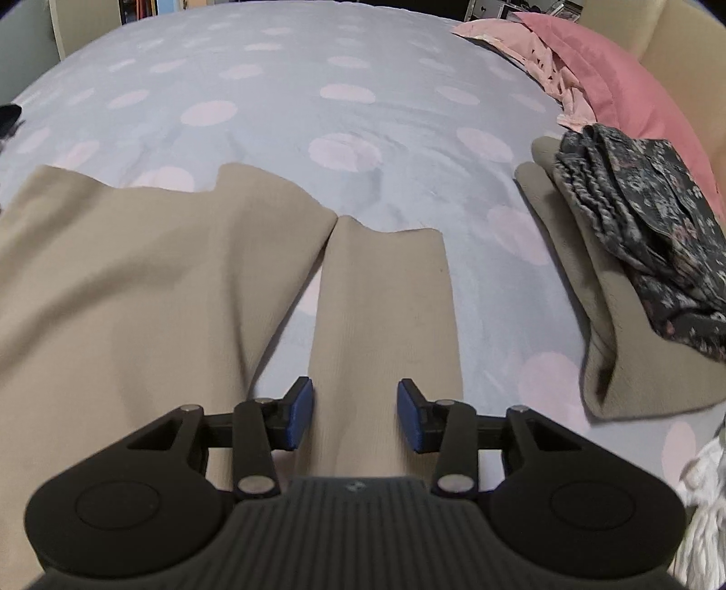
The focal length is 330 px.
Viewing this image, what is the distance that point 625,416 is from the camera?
180 millimetres

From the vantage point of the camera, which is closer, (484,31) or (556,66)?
(556,66)

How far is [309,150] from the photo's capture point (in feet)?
0.965

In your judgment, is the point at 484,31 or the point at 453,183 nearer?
the point at 453,183

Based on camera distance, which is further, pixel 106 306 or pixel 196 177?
pixel 196 177

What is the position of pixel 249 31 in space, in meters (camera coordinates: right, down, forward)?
(-0.233, -0.596, 0.528)

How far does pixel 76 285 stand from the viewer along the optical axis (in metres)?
0.184

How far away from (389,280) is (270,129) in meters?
0.227

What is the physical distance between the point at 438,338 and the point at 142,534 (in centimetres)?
16.7

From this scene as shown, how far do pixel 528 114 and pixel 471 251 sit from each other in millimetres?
371

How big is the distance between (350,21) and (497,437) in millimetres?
933

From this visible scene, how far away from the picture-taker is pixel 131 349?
171 millimetres

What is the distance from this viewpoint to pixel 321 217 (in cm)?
21.1

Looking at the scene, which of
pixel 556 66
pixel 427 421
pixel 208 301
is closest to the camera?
pixel 427 421

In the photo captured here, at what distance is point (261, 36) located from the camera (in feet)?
1.669

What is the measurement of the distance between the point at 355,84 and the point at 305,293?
348 millimetres

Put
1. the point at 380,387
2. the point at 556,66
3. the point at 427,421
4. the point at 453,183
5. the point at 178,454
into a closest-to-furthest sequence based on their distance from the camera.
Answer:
the point at 178,454 → the point at 427,421 → the point at 380,387 → the point at 453,183 → the point at 556,66

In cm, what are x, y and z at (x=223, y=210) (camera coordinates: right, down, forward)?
(-8.4, -6.1, 19.6)

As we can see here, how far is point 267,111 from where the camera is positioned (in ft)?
1.078

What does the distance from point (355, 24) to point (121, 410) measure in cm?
87.8

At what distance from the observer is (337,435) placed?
0.490ft

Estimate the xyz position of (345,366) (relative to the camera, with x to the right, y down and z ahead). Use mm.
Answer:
(-6, 28, 165)

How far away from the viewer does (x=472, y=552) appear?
0.039 m
